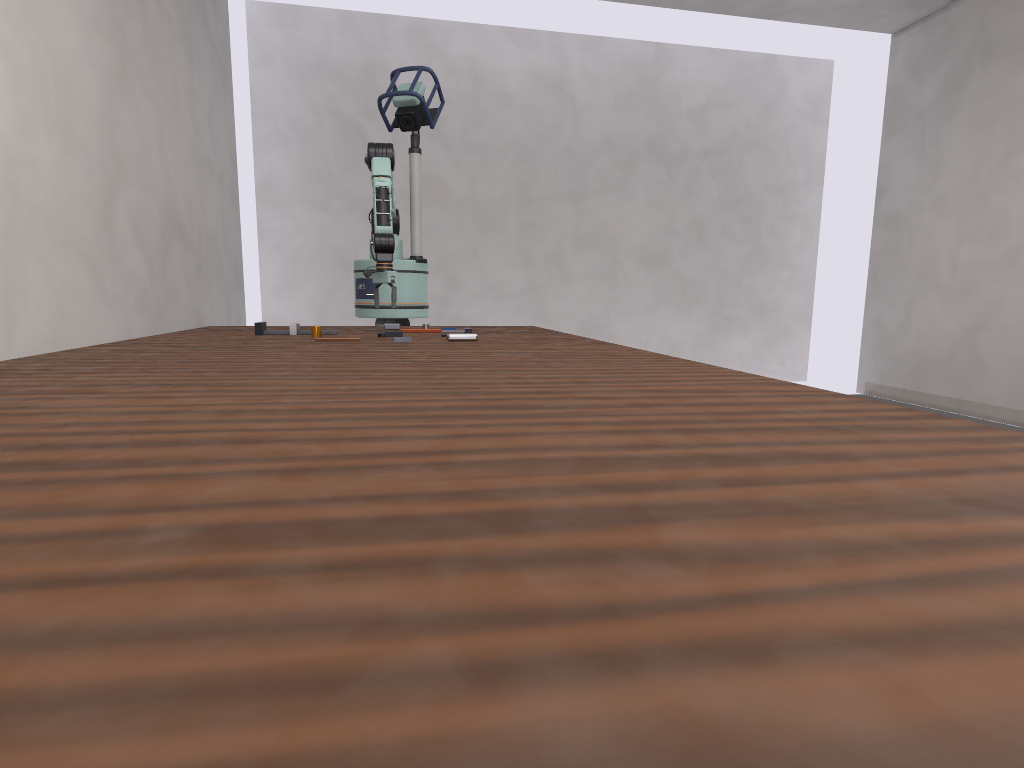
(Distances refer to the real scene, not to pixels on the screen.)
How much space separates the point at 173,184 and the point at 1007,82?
18.432 feet

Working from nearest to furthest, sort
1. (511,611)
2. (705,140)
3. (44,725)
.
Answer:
(44,725), (511,611), (705,140)

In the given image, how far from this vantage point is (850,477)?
1.420ft

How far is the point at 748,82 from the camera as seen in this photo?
18.978 feet

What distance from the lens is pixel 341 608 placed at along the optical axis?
0.245 metres

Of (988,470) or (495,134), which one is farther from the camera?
(495,134)

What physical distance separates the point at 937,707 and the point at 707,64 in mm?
6600

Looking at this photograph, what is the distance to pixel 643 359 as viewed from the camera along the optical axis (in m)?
1.246

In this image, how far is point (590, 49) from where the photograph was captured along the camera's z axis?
5.436 m

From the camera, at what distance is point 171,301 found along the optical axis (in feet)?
9.813

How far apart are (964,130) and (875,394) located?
7.444 ft

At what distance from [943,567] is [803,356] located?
22.223 feet

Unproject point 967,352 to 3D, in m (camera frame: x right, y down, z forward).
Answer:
(3.571, -0.247, 4.570)

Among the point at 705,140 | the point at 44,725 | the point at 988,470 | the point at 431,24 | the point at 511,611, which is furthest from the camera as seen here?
the point at 705,140

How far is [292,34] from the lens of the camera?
16.186 ft

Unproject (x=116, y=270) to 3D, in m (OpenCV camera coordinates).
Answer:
(-1.630, -0.468, 2.402)

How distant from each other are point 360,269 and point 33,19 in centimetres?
130.7

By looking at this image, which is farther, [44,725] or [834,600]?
[834,600]

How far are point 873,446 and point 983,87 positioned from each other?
5553 mm

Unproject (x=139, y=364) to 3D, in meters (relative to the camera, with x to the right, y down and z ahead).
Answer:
(-0.683, -0.036, 1.069)

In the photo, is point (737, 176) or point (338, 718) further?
point (737, 176)

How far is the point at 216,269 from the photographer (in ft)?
12.354

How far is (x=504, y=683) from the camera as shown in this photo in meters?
0.198
